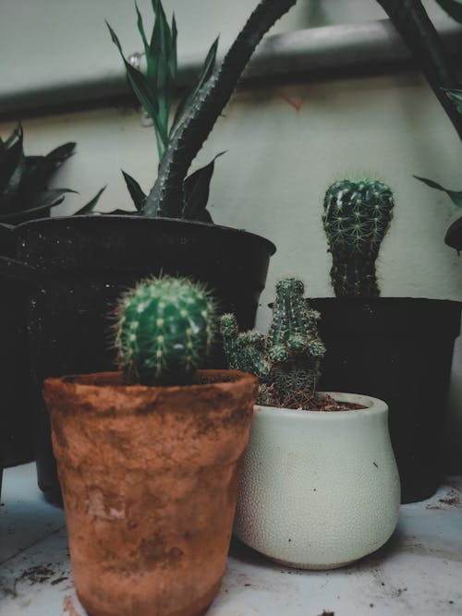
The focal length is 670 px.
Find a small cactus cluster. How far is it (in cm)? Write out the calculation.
Position in the image: (279, 346)
Edges: (269, 404), (291, 278)
Size in pixels = √((291 − 269)² + (404 − 278)²) = 128 px
Actual size ≈ 6.7 cm
Depth = focal length × actual size ÷ size in pixels = 670 × 6.7 ÷ 128 = 35.1 cm
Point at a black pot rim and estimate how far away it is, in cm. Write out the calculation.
Position in the image: (139, 222)
Edges: (17, 225), (273, 244)
Size in pixels = √((273 − 17)² + (244 − 225)²) = 257 px
Actual size ≈ 13.5 cm
Depth = focal length × actual size ÷ size in pixels = 670 × 13.5 ÷ 257 = 35.2 cm
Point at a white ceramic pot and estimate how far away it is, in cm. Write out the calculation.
Position in the image: (318, 485)
Edges: (268, 555), (379, 400)
Size in pixels = √((379 − 268)² + (555 − 400)²) = 191 px
Actual size ≈ 9.0 cm
Depth = focal length × actual size ÷ size in pixels = 670 × 9.0 ÷ 191 = 31.6 cm
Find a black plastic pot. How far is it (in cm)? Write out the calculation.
Position in the image: (112, 271)
Edges: (31, 343), (245, 232)
Size in pixels = √((245 − 31)² + (343 − 232)²) = 241 px
Actual size ≈ 13.0 cm
Depth = focal length × actual size ÷ size in pixels = 670 × 13.0 ÷ 241 = 36.1 cm
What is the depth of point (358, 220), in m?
0.394
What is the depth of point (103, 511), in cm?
27.1
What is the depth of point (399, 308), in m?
0.392
